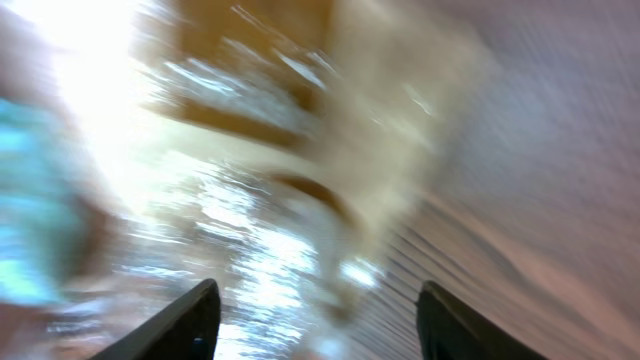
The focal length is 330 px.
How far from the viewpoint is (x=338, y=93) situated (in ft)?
0.449

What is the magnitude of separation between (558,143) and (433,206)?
0.050 m

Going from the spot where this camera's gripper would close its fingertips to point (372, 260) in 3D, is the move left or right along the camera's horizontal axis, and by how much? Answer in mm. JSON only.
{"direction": "right", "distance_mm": 25}

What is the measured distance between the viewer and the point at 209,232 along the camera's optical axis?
0.168 m

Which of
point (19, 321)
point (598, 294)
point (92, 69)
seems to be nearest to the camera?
point (598, 294)

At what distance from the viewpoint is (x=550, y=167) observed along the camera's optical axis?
0.120 m

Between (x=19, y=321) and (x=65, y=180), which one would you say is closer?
(x=65, y=180)

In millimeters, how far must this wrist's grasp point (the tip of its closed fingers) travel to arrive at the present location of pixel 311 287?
65

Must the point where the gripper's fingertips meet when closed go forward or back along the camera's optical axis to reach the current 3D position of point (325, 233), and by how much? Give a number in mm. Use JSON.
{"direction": "forward", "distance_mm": 56}

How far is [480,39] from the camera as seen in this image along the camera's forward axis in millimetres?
119

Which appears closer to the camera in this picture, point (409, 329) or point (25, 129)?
point (409, 329)

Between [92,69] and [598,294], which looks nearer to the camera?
[598,294]

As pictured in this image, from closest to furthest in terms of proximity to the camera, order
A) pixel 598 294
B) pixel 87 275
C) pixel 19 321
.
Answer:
pixel 598 294 < pixel 87 275 < pixel 19 321

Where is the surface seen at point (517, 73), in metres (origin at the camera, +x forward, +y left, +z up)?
(0.118, -0.073, 0.038)

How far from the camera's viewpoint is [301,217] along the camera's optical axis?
152 millimetres

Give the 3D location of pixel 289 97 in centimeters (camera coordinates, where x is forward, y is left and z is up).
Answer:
(14.3, 1.2, 3.6)

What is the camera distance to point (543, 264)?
0.127m

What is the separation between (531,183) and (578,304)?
0.171 ft

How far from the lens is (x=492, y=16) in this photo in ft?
0.382

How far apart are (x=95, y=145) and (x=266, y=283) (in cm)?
12.1

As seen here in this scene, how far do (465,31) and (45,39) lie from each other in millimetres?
210

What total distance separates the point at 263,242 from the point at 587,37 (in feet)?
0.499

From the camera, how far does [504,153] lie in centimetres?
12.4

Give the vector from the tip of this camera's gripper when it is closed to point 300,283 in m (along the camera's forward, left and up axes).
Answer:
(0.064, 0.008, -0.017)

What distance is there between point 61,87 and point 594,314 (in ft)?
0.900

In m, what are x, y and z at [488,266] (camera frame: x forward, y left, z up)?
(0.133, -0.071, -0.036)

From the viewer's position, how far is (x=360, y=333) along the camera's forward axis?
0.510ft
